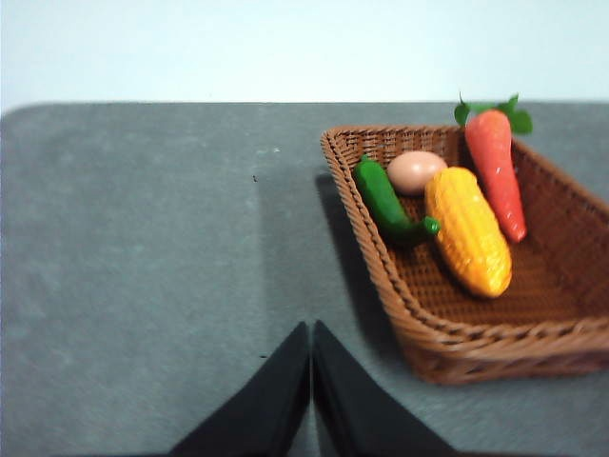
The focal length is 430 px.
<question>Which is nearer to the fingers' tips: the red-orange carrot at (498, 170) or the brown wicker basket at (400, 295)?</question>
<answer>The brown wicker basket.</answer>
<question>From the wrist camera view, is the pinkish egg at (417, 172) on the gripper's left side? Answer yes or no.</question>
<answer>No.</answer>
<question>How far in the gripper's pointing direction does the green pepper at (386, 201) lie beyond the fingertips (metres)? No need to be exact.</question>
<answer>0.25m.</answer>
<question>Left of the end effector or right of it, where's the yellow-orange corn at (467, 230)?</question>
<answer>Right.</answer>
